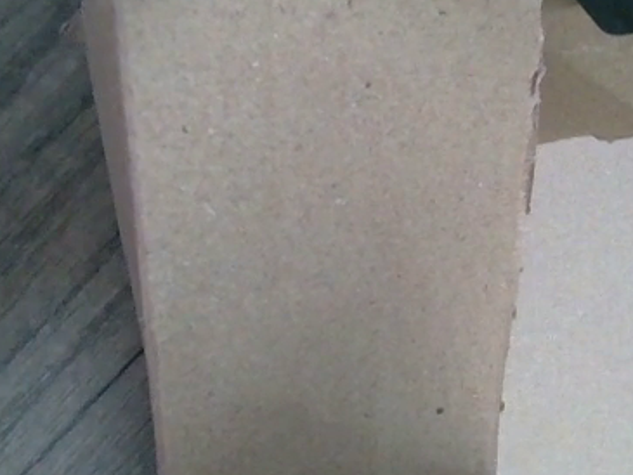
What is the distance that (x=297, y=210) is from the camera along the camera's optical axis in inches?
2.48

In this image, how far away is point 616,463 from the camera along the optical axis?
0.607 feet

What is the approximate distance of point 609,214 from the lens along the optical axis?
0.179 meters

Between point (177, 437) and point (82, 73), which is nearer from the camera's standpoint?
point (177, 437)

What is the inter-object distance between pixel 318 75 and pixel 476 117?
1.8 centimetres

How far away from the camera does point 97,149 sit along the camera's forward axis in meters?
0.150

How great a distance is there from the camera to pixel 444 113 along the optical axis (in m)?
0.069

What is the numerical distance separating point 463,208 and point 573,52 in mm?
46

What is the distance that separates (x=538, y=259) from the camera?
0.174 meters

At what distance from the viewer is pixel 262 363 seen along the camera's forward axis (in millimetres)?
65

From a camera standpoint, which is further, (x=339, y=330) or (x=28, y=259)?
(x=28, y=259)

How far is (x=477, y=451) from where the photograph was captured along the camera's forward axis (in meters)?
0.079

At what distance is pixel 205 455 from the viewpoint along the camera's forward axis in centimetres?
6.5

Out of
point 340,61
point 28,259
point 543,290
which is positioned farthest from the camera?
point 543,290

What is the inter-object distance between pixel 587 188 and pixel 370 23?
13.1cm

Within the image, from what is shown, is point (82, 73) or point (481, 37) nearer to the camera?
point (481, 37)

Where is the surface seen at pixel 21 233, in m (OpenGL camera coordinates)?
(-0.063, 0.001, -0.147)

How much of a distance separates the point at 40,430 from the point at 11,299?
0.100ft

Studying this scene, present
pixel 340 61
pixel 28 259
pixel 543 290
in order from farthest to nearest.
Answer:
pixel 543 290
pixel 28 259
pixel 340 61

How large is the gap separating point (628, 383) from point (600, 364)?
0.011 m

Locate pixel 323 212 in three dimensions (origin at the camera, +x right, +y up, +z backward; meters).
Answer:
(0.001, 0.002, -0.064)

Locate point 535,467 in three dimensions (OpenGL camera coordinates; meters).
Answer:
(0.060, -0.063, -0.179)
